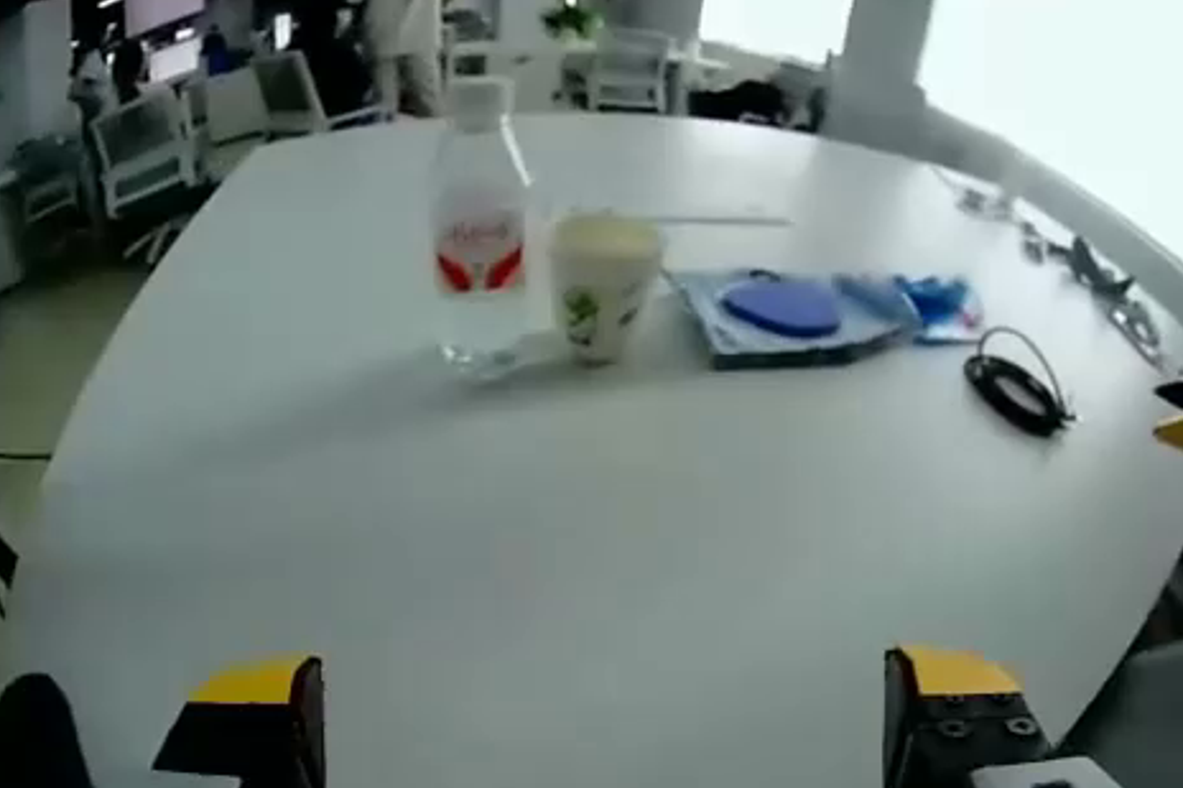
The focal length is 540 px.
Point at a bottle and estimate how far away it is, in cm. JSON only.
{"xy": [480, 179], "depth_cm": 24.6}
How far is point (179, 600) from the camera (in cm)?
19.7
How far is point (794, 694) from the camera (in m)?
0.200
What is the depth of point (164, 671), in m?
0.170
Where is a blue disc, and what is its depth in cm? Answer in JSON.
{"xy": [786, 307], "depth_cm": 41.1}
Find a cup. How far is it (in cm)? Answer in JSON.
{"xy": [605, 256], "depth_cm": 29.5}
